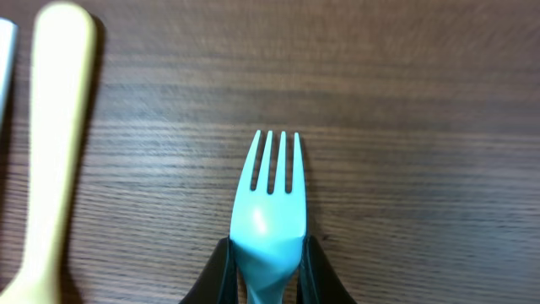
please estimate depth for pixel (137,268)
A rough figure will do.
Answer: 0.11 m
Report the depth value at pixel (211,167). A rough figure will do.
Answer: 0.11 m
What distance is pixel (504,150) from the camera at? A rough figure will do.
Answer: 0.11 m
